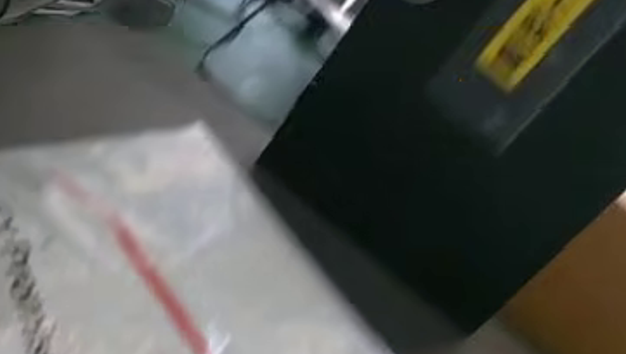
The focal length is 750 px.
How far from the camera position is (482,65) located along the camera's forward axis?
33.2cm

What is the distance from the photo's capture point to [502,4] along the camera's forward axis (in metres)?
0.321

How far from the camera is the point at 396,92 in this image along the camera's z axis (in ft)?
1.144

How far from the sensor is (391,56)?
34.4 centimetres

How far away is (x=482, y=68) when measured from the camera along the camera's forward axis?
332 millimetres

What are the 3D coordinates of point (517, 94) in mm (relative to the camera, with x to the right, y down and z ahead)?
(87, -36, 331)

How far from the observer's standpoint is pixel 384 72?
0.347m

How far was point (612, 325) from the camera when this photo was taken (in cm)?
43.0

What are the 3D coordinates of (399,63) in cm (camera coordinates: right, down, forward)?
(3.8, -5.1, 34.3)

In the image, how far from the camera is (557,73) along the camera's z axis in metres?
0.323

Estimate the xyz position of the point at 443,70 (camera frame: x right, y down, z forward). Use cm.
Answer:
(5.7, -4.7, 33.8)

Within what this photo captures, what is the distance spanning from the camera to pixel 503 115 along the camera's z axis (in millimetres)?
336
